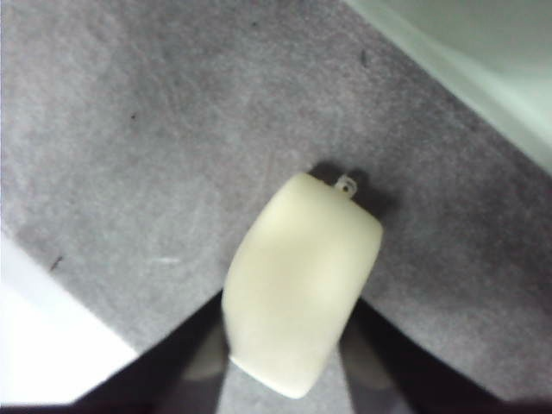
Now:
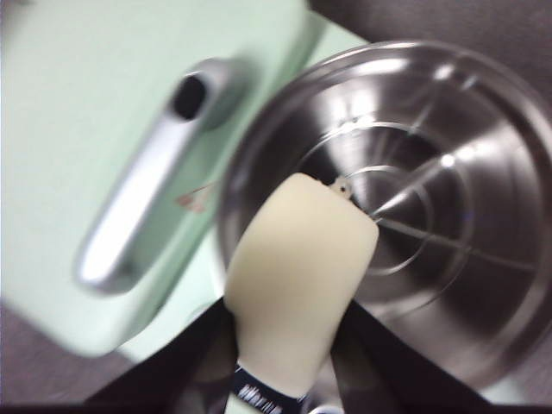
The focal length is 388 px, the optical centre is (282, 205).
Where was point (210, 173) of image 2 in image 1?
out of view
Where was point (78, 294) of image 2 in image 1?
out of view
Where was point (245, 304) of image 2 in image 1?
moved
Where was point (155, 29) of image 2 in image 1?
out of view
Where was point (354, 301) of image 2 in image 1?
on the gripper
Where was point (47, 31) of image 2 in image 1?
out of view
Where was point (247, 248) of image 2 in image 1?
moved
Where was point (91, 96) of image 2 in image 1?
out of view
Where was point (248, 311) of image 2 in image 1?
moved
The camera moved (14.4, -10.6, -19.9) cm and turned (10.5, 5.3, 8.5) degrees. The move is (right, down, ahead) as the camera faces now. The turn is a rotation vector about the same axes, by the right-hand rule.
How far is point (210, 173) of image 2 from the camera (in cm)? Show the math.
Same point in image 1: out of view, so can't triangulate
Depth ≈ 22.4 cm
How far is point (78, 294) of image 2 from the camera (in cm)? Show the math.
Same point in image 1: out of view, so can't triangulate
Depth ≈ 23.2 cm
